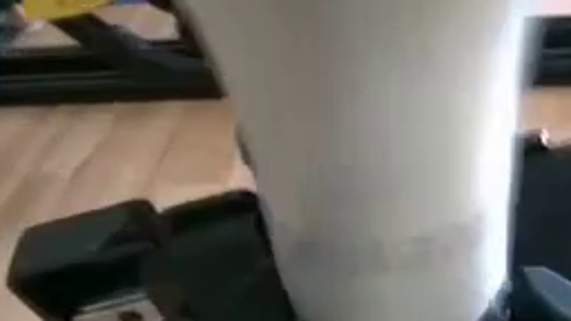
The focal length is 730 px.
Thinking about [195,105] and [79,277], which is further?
[195,105]

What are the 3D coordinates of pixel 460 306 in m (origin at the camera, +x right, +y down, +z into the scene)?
(0.020, 0.017, 0.080)

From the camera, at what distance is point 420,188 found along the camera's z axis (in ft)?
0.222

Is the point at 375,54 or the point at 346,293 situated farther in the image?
the point at 346,293

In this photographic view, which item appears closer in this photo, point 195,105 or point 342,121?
point 342,121

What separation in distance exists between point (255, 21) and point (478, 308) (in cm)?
4.5

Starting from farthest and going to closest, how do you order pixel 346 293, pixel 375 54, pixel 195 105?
pixel 195 105 → pixel 346 293 → pixel 375 54

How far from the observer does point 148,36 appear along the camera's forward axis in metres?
0.634

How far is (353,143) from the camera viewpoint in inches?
2.52

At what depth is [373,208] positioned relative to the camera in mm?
69

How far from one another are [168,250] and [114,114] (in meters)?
0.477

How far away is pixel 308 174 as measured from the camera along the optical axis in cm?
6.8

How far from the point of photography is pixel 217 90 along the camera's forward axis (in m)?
0.602

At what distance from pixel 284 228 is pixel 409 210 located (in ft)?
0.050

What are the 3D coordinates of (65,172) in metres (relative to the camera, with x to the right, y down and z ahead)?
(-0.167, 0.010, 0.566)

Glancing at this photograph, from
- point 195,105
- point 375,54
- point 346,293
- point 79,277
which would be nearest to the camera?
point 375,54

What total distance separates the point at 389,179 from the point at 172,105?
1.829 feet

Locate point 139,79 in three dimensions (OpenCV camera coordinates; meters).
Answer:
(-0.122, -0.069, 0.625)

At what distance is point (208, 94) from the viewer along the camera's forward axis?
0.609 metres

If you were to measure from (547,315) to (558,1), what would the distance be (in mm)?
564

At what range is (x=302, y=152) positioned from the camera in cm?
6.7

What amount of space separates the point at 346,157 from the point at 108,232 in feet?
0.373

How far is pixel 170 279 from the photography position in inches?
6.26
